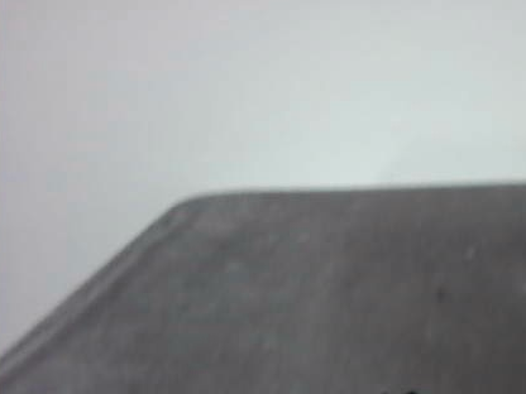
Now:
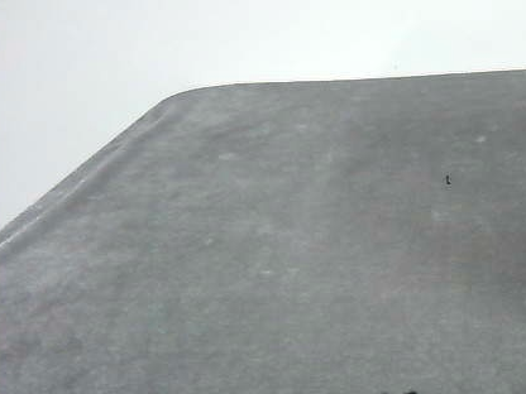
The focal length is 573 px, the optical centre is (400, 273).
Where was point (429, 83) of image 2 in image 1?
[422, 195]
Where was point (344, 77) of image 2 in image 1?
[343, 187]
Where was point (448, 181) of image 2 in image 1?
[441, 296]
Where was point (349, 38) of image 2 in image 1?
[349, 154]
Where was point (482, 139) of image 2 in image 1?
[471, 254]
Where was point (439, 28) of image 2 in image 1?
[431, 147]
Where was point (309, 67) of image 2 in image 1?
[311, 178]
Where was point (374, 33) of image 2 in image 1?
[372, 150]
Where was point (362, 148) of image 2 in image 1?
[360, 260]
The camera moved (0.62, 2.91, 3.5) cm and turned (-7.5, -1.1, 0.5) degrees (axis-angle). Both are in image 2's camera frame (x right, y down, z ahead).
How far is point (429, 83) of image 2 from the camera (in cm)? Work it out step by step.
In image 1: (422, 195)
Lens distortion: small
With the camera's turn undone = (422, 195) rotated by (7.5, 1.1, -0.5) degrees = (433, 116)
Shift in y = 116 - 83 = 33 px
Pixels from centre = 116 - 273 = -157 px
Depth = (focal length * move down - pixels from centre * move ahead) / shift = (573 * 2.91 - (-157) * 3.5) / 33 = (1667.43 - (-549.5)) / 33 = 2216.93 / 33 = 67.2 cm
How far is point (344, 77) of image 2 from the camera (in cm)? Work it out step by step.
In image 1: (343, 187)
Lens distortion: small
With the camera's turn undone = (343, 187) rotated by (7.5, 1.1, -0.5) degrees = (352, 109)
Shift in y = 109 - 77 = 32 px
Pixels from centre = 109 - 273 = -164 px
Depth = (focal length * move down - pixels from centre * move ahead) / shift = (573 * 2.91 - (-164) * 3.5) / 32 = (1667.43 - (-574)) / 32 = 2241.43 / 32 = 70.0 cm
